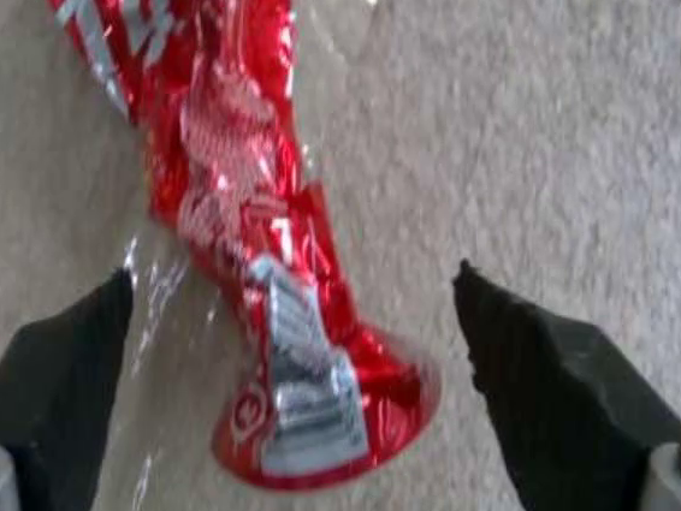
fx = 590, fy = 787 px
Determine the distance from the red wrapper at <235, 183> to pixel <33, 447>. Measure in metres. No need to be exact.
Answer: 0.06 metres
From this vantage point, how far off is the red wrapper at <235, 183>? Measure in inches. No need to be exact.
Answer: 5 inches
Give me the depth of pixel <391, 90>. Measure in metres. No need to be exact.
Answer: 0.17 metres
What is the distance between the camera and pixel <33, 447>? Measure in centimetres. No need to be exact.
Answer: 7 centimetres
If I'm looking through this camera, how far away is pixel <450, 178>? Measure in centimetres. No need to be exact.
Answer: 17 centimetres
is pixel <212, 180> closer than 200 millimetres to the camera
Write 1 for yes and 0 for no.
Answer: 1
